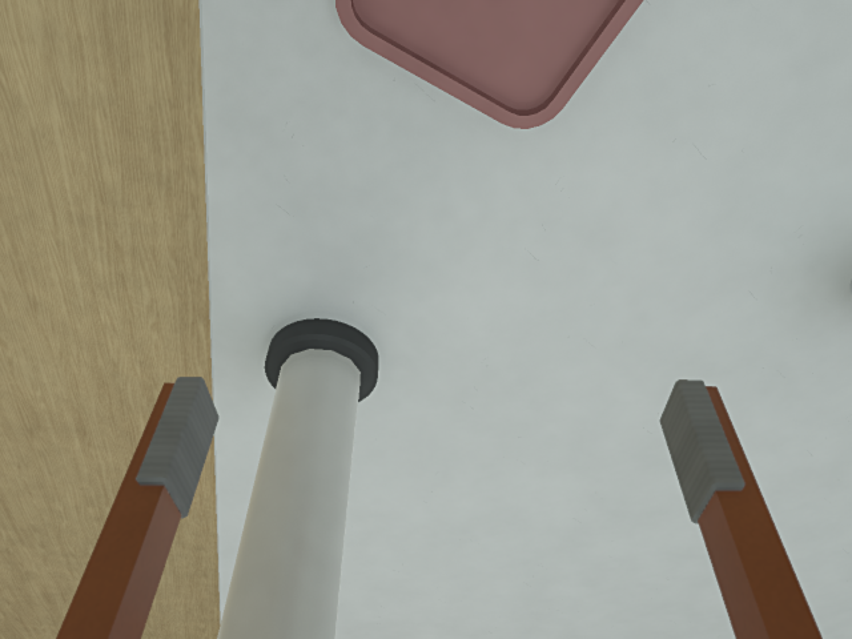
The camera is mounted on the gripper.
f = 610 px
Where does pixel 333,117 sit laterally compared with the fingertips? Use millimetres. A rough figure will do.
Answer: 61 to the left
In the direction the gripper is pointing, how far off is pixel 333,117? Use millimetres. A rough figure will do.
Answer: 268
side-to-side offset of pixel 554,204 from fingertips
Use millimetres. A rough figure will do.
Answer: 77 to the right
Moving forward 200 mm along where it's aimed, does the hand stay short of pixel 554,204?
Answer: yes
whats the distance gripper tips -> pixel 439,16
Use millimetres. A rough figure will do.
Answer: 267
